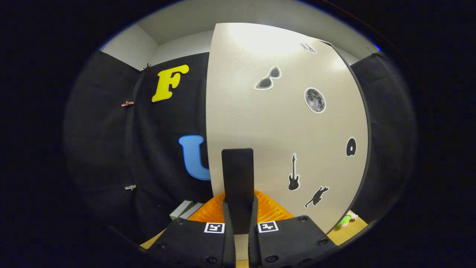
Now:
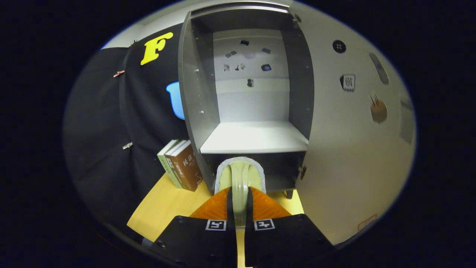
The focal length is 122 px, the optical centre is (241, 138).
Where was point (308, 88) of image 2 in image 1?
hidden
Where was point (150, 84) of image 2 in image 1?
[161, 130]
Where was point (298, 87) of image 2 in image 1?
hidden
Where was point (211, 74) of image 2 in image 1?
hidden
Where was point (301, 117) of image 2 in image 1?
hidden
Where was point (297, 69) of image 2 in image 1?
hidden
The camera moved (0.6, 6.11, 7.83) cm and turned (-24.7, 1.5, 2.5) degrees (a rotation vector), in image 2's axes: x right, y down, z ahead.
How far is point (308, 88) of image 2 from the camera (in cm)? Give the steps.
Match in image 1: hidden, so can't triangulate
Depth by eye ≈ 30.5 cm
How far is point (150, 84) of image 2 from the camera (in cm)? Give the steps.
Match in image 1: (161, 130)
Lens distortion: too large to triangulate
Depth by eye ≈ 53.3 cm
